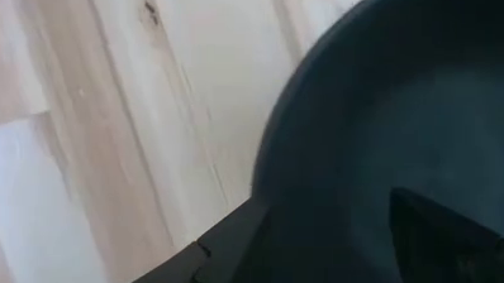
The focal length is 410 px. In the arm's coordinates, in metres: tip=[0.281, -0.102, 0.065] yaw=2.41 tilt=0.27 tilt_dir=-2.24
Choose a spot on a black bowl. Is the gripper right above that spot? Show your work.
Black bowl: pixel (493, 91)
Spot straight below the gripper: (325, 175)
Offset right in the image ≈ 0.065 m
Offset up in the image ≈ 0.030 m
Image right, in the arm's axes = (cos(yaw), sin(yaw)) = (cos(2.41), sin(2.41)) = (-0.744, 0.668)
Image up, in the arm's axes = (-sin(yaw), cos(yaw)) = (-0.668, -0.744)
Move = offset right * image right + offset up * image up = 0.065 * (-0.744, 0.668) + 0.030 * (-0.668, -0.744) = (-0.068, 0.021) m
Goal = tip + move = (0.281, -0.102) + (-0.068, 0.021) = (0.213, -0.081) m
Distance to move = sqrt((-0.068)^2 + 0.021^2) = 0.071 m
Lined up (within 0.02 m)? 0.071 >= 0.02, so no
